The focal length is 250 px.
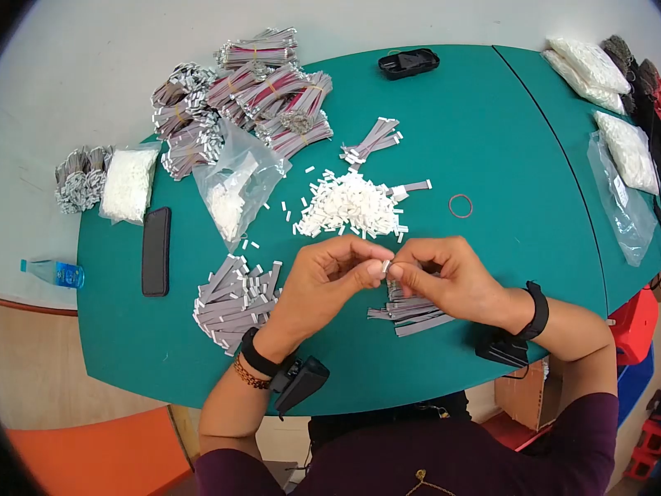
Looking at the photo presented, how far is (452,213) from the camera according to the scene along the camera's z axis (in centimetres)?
30.4

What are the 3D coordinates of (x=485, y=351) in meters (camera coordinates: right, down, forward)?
(0.165, 0.114, 0.220)

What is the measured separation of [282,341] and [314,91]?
1.058 ft

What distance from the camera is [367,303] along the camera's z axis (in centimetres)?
30.3

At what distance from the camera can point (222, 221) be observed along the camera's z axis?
351mm

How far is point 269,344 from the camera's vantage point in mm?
226

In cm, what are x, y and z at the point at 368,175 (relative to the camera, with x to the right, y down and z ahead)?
(5.1, -9.9, 33.5)

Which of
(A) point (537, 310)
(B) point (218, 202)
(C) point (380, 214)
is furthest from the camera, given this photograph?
(B) point (218, 202)

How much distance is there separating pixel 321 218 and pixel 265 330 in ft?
0.535

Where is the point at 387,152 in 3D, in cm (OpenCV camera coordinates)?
(7.9, -13.5, 33.5)

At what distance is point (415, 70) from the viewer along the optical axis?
1.122 ft

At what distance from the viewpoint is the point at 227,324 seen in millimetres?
312

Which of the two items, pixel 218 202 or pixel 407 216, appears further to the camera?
pixel 218 202

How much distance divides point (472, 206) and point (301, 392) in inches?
12.13

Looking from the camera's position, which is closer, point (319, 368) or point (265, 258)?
point (319, 368)

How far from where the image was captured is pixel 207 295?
32.0 centimetres

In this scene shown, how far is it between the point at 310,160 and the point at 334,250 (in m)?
0.185

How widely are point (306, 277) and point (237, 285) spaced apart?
0.469 feet

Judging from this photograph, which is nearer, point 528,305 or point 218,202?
point 528,305

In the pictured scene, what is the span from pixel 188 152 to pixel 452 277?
0.428 metres

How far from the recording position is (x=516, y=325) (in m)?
0.194

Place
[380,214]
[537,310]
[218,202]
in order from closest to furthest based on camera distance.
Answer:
1. [537,310]
2. [380,214]
3. [218,202]

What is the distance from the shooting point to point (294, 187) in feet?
1.169
